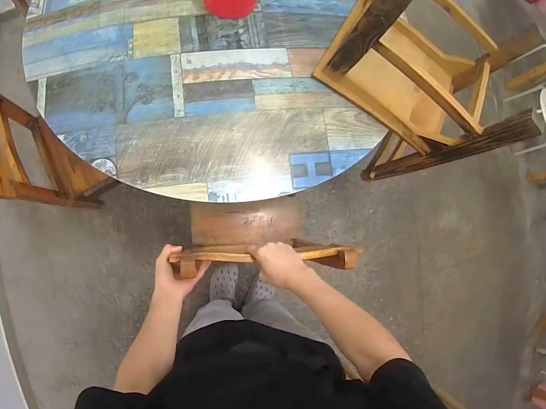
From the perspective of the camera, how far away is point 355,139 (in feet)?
2.739

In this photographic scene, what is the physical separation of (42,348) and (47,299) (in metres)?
0.312

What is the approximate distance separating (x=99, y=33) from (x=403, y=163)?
99.3 centimetres

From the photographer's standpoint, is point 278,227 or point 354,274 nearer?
point 278,227

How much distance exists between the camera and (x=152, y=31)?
72.8 centimetres

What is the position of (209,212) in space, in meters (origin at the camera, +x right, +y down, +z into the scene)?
(-0.195, 0.026, 1.011)

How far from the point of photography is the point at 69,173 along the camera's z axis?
957 mm

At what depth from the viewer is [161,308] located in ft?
1.787

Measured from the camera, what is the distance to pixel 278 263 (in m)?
0.609

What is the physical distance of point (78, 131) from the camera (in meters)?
0.682

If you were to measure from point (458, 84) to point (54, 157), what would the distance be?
4.638ft

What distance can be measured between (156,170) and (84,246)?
2.849 feet

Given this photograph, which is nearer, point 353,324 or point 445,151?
point 353,324

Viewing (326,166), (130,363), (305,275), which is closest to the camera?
(130,363)

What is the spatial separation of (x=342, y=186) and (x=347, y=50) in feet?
3.180

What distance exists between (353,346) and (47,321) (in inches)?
58.18

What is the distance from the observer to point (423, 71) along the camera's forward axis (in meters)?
0.640

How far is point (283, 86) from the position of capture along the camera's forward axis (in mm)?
795

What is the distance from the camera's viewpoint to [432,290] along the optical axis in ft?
5.219

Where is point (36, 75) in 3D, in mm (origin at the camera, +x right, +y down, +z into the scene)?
(-603, -350, 655)

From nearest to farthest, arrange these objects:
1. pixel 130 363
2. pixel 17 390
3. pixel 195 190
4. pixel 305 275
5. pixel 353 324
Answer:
pixel 130 363 → pixel 353 324 → pixel 305 275 → pixel 195 190 → pixel 17 390

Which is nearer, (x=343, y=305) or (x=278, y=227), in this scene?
(x=343, y=305)

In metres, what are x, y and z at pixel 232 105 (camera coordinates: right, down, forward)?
(-0.092, -0.237, 0.768)
